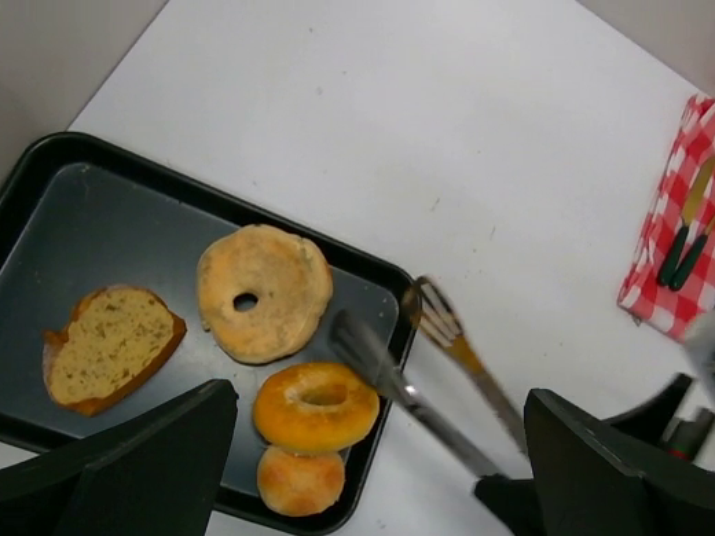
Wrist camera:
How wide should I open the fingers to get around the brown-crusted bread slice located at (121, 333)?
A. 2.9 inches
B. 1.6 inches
A. 2.9 inches
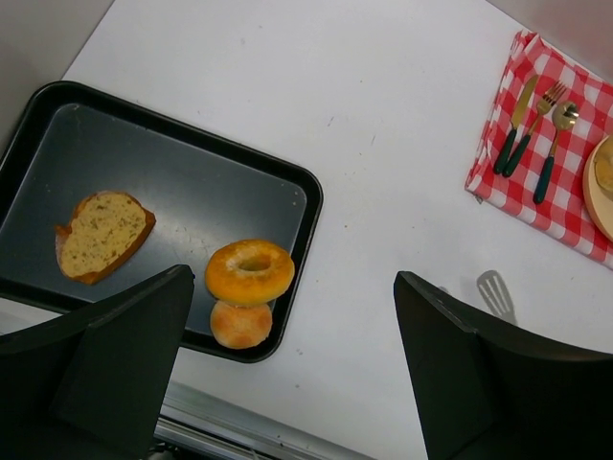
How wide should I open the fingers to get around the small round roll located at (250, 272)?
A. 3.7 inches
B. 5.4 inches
A. 3.7 inches
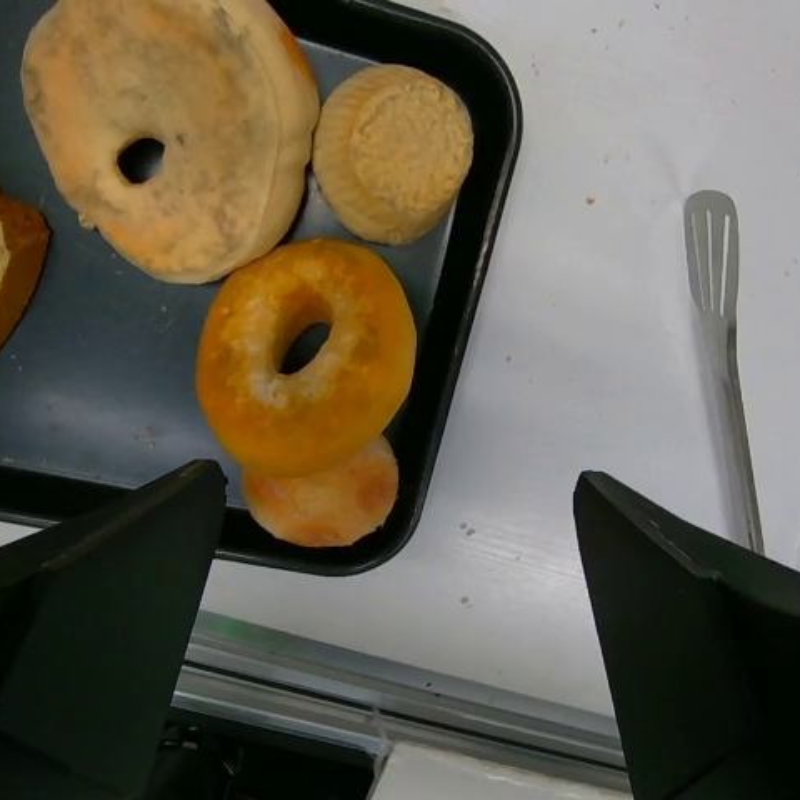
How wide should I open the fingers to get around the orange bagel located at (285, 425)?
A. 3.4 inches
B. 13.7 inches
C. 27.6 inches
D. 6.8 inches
A. 3.4 inches
